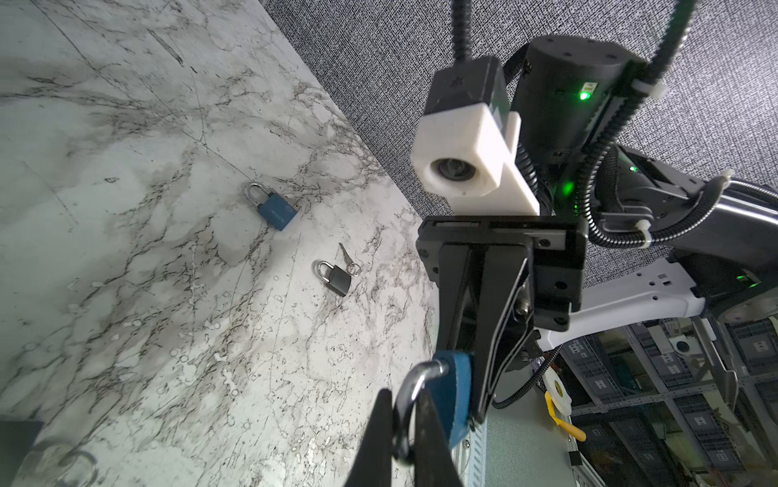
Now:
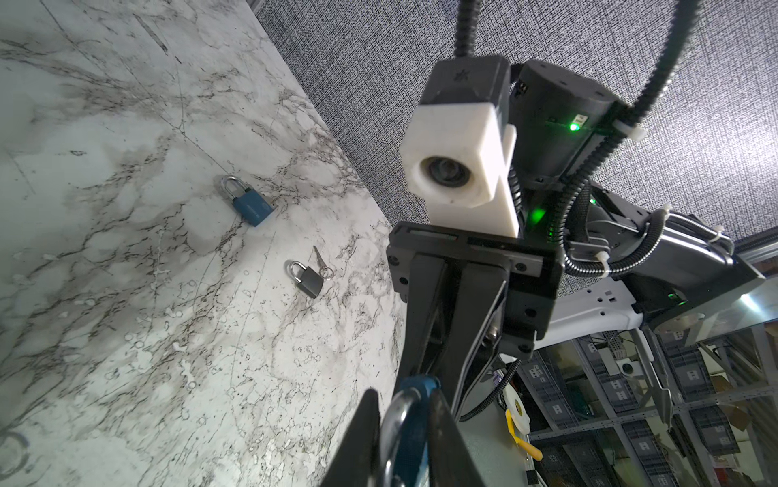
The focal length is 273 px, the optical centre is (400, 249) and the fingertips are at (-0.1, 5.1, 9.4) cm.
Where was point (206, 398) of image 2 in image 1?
[248, 404]
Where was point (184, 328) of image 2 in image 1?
[223, 339]
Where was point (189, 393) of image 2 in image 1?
[233, 400]
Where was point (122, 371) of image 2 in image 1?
[172, 385]
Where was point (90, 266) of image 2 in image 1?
[133, 289]
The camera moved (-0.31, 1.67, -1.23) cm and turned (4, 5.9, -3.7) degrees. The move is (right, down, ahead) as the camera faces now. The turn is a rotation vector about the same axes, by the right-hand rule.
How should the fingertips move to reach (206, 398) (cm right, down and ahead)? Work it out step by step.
In image 1: (248, 404)
Lens distortion: small
With the camera's turn undone = (248, 404) rotated by (-4, -5.9, 3.7) degrees = (189, 430)
Parallax in y = 430 - 398 = 32 px
Pixels from centre = 430 - 249 = 181 px
Depth = (focal length * move down - pixels from centre * move ahead) / parallax = (273 * 1.67 - 181 * (-1.23)) / 32 = (455.91 - (-222.63)) / 32 = 678.54 / 32 = 21.2 cm
Right of the camera ≈ -15.2 cm
Down from the camera ≈ 10.8 cm
Offset = (right, down, depth) - fingertips = (-15.2, 10.8, 21.2) - (-0.1, 5.1, 9.4) = (-15.1, 5.7, 11.8) cm
Between the fingers? no
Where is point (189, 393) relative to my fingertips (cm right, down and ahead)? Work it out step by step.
In image 1: (233, 400)
Lens distortion: small
With the camera's turn undone = (233, 400) rotated by (-4, -5.9, 3.7) degrees = (171, 425)
Parallax in y = 425 - 393 = 32 px
Pixels from centre = 425 - 249 = 176 px
Depth = (focal length * move down - pixels from centre * move ahead) / parallax = (273 * 1.67 - 176 * (-1.23)) / 32 = (455.91 - (-216.48)) / 32 = 672.39 / 32 = 21.0 cm
Right of the camera ≈ -16.4 cm
Down from the camera ≈ 10.4 cm
Offset = (right, down, depth) - fingertips = (-16.4, 10.4, 21.0) - (-0.1, 5.1, 9.4) = (-16.3, 5.3, 11.6) cm
Between the fingers? no
